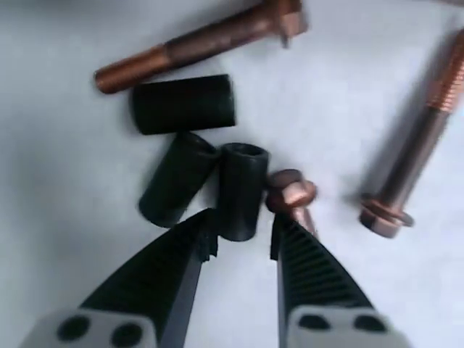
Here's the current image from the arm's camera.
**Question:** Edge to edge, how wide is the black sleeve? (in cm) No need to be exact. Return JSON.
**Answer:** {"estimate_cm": 2}

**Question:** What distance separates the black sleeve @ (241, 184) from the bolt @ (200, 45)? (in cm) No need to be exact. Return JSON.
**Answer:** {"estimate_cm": 5}

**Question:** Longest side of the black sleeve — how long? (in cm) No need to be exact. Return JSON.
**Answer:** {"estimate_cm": 4}

